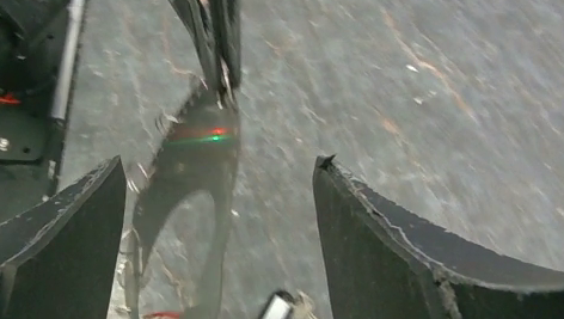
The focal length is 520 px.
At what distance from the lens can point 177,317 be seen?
41.8 centimetres

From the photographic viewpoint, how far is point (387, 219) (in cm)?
10.1

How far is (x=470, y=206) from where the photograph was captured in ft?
1.767

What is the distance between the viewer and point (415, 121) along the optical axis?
57.9cm

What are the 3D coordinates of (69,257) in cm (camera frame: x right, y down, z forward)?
(-3.8, 1.8, 9.1)

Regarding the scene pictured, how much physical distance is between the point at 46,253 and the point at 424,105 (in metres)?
0.554

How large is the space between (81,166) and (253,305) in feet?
0.649

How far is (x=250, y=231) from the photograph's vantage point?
1.549 ft

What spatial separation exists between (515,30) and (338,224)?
2.200 feet

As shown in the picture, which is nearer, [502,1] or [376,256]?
[376,256]

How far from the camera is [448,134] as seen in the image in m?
0.579

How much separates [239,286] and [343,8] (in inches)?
14.80

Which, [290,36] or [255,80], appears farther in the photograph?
[290,36]

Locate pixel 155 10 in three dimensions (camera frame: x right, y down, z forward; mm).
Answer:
(-147, -174, 579)

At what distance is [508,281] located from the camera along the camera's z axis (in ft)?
0.222

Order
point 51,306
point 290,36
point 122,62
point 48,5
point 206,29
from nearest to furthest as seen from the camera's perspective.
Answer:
point 51,306, point 206,29, point 48,5, point 122,62, point 290,36

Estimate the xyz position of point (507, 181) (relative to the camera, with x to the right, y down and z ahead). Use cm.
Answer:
(23.0, 2.0, 56.5)

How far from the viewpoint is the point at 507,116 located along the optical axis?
2.008 feet

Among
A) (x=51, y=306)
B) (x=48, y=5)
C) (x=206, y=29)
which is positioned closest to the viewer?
(x=51, y=306)

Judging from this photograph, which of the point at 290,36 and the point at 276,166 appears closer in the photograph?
the point at 276,166

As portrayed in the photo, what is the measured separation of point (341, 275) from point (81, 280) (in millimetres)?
55

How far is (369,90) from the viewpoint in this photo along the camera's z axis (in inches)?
23.15

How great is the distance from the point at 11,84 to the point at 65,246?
1.417ft
